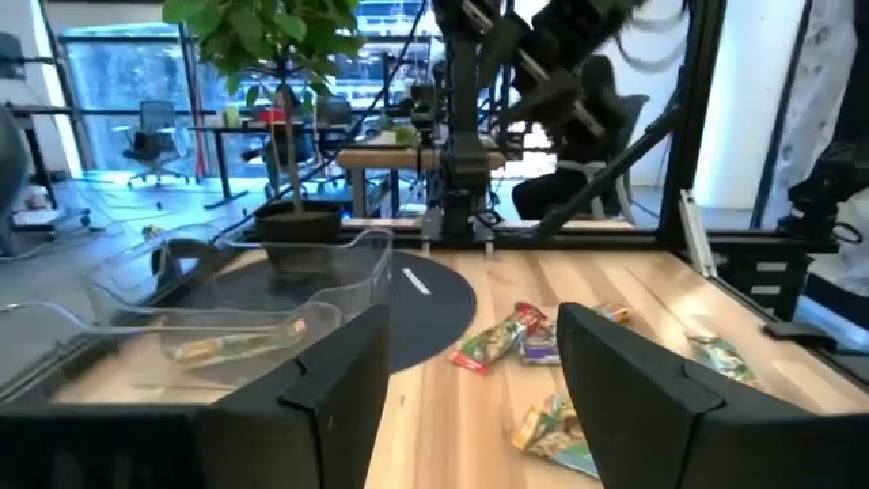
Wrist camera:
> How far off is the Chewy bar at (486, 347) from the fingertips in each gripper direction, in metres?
0.038 metres to the right; 0.189 metres down; 0.288 metres forward.
